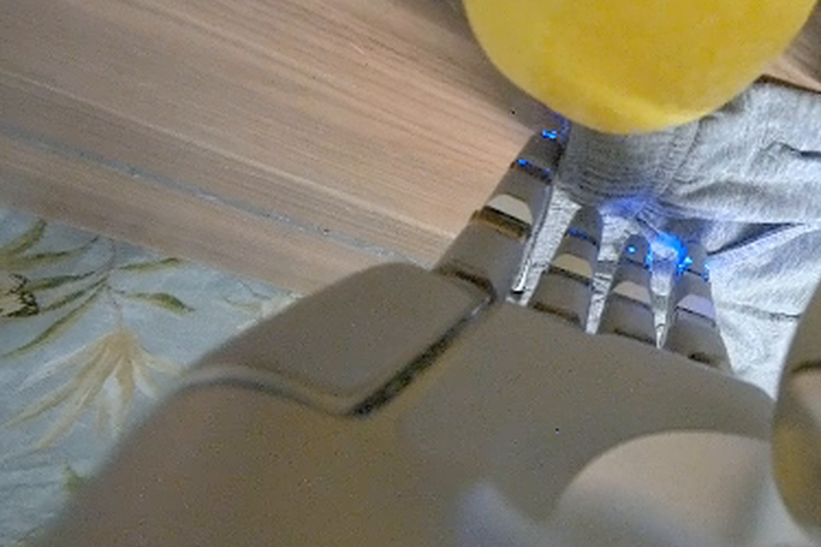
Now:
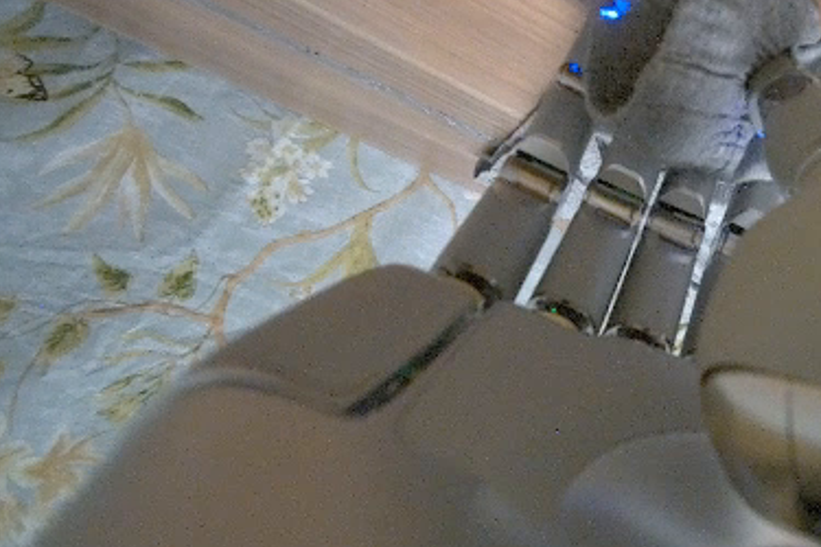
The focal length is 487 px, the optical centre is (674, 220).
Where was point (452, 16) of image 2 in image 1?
[457, 180]
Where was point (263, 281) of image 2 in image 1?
hidden
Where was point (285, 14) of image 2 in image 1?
[301, 199]
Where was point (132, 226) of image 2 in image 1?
[110, 429]
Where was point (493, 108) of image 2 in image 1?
hidden
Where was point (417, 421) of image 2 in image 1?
on the gripper
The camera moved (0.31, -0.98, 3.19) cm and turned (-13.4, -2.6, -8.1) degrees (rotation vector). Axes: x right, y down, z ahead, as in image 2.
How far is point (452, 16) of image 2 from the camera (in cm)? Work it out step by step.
In image 1: (457, 180)
Lens distortion: small, but non-square pixels can throw off triangulation
Estimated depth ≈ 20.2 cm
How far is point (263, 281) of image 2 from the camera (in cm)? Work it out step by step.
In image 1: hidden, so can't triangulate
Estimated depth ≈ 50.2 cm
